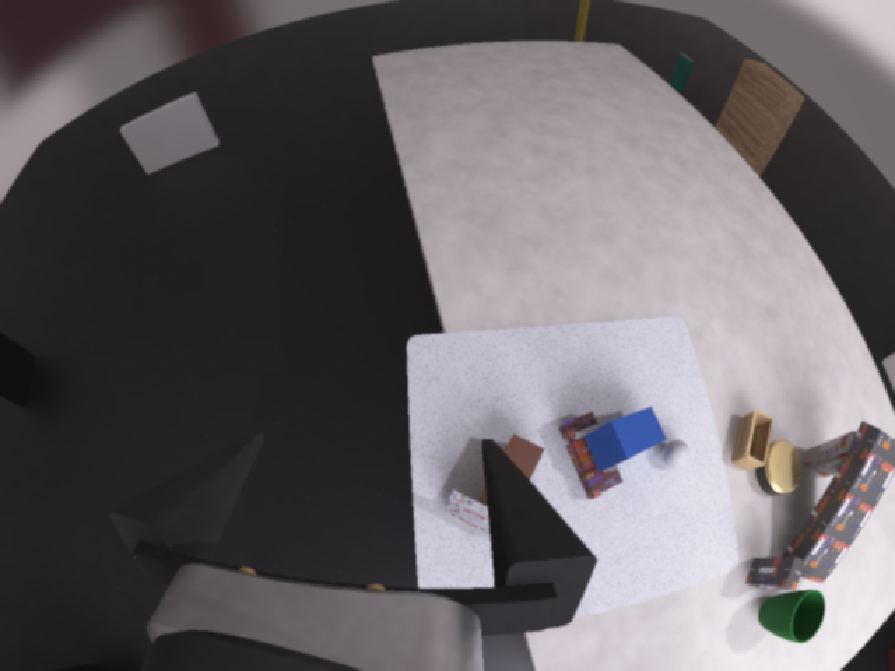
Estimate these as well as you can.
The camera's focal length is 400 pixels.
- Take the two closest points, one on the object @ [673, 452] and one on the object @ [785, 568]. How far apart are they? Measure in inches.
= 8.0
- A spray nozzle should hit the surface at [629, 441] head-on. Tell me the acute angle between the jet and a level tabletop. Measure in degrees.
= 62
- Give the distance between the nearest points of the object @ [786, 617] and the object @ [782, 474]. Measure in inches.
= 5.9
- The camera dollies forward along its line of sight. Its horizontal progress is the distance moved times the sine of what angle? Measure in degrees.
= 27
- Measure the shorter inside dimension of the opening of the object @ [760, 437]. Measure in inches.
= 1.3
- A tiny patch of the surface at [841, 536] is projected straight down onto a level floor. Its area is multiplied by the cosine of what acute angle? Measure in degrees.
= 36
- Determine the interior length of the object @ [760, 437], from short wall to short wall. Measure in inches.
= 2.8
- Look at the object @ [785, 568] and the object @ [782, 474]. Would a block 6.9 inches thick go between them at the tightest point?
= No.
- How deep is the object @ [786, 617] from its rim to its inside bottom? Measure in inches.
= 3.3
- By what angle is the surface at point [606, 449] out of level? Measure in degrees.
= 61
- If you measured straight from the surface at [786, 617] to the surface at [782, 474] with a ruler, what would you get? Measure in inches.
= 8.4
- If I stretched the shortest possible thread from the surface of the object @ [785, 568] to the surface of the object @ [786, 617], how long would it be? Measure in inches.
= 0.7
